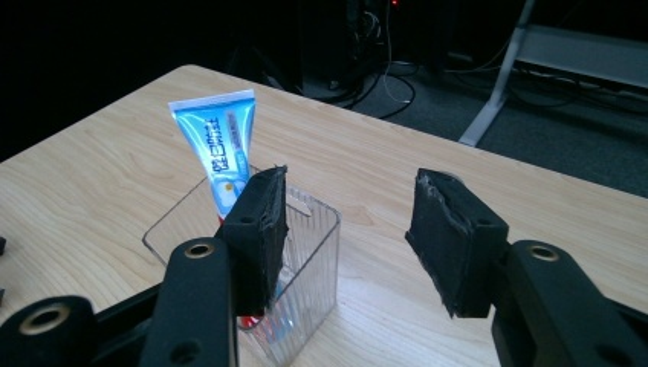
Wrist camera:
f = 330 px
**Can you tell how far the spot at [144, 132] is from the camera (cm)? Digits only.**
50.2

**For the spot at [411, 103] and the spot at [613, 219], which is farther from the camera?**
spot at [411, 103]

**Camera distance of the spot at [362, 45] (cm)? Digits only.**
172.4

**Any idea how far the spot at [561, 208] is from the spot at [567, 139] (cm)? Digits only.**
131.9

